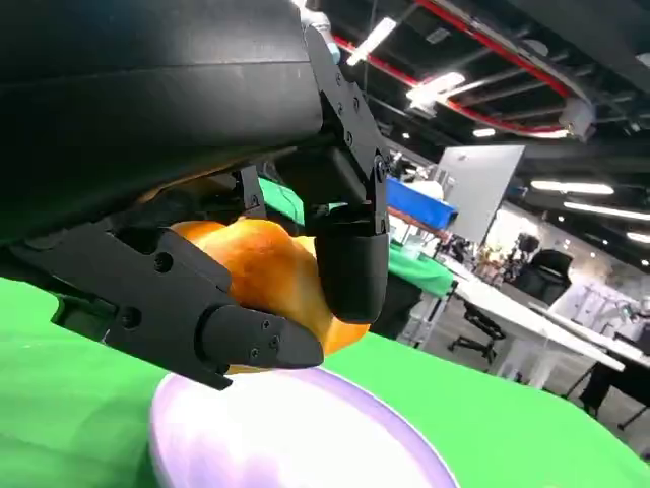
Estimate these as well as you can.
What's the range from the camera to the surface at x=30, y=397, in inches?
8.4 in

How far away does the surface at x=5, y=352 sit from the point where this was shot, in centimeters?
23.7 cm

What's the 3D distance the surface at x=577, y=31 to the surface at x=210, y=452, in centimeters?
429.1 cm

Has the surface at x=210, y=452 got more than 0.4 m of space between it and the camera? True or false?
false

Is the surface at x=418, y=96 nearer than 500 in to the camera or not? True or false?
true

